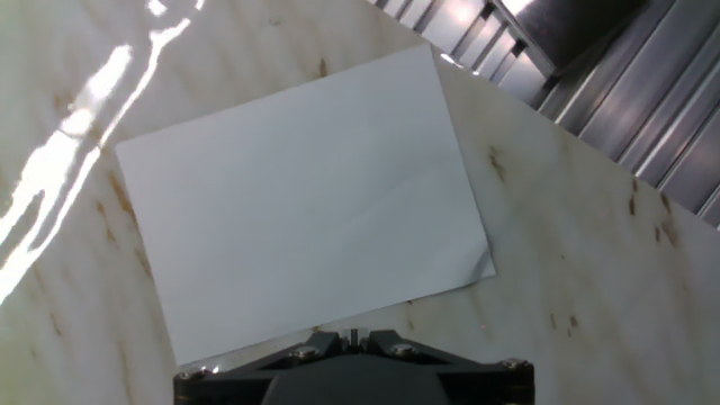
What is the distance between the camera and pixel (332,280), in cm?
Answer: 45.1
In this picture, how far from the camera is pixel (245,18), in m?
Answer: 0.455
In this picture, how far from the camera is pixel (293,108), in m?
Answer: 0.452
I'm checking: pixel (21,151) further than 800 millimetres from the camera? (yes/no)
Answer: no
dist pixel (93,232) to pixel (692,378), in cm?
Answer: 54.0
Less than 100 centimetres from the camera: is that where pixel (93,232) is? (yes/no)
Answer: yes
